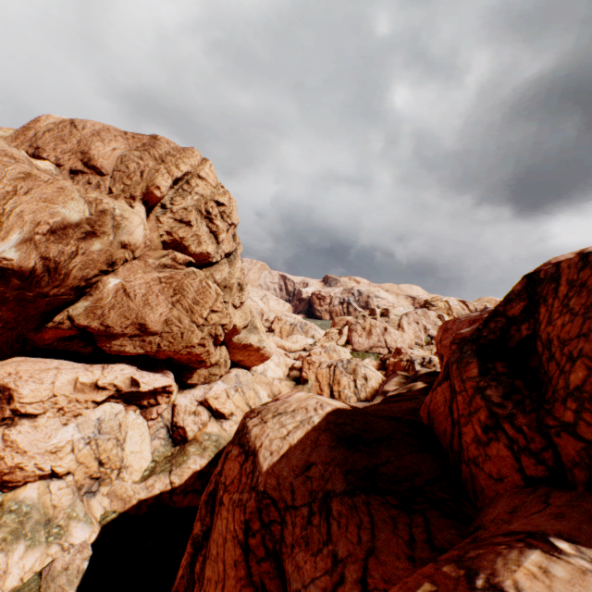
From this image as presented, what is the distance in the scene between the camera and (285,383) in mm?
43750

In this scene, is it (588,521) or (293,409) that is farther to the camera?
(293,409)

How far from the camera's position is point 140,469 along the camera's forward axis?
26922 mm

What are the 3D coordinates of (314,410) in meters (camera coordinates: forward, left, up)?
(13.74, -0.88, -5.30)

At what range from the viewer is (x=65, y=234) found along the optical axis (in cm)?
1936

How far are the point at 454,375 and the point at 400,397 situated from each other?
11085 millimetres

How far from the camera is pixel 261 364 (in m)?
43.7

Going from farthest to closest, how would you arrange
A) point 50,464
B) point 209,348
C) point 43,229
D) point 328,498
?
point 209,348 → point 50,464 → point 43,229 → point 328,498

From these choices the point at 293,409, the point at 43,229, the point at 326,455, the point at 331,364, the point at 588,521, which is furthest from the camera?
the point at 331,364

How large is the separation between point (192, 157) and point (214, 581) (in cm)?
3463

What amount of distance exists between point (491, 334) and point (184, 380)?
3195cm

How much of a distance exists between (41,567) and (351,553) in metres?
22.3

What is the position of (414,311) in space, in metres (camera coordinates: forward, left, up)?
(62.31, -25.02, -3.21)

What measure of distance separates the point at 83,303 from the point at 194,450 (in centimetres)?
1635

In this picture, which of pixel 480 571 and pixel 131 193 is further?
pixel 131 193

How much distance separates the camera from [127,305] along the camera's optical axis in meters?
24.4

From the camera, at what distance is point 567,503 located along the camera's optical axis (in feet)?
18.4

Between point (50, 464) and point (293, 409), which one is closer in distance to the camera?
point (293, 409)

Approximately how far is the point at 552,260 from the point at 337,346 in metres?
43.5

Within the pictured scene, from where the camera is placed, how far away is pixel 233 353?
37.5 m

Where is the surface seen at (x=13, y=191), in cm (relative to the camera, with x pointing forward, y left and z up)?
(1694, 1617, 601)

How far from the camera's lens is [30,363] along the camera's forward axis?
22234 mm

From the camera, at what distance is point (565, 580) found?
13.0 ft
